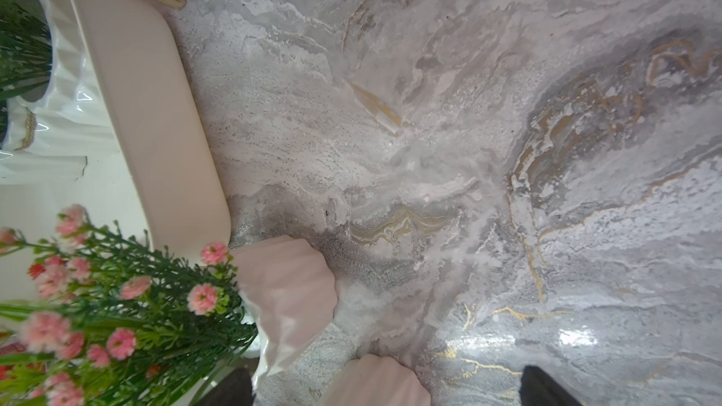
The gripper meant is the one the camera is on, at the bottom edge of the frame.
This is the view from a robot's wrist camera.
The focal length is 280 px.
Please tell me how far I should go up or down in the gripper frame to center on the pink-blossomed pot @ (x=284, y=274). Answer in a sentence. Shift 1.0 inches down.
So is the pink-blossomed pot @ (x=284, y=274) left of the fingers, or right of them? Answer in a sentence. That's left.
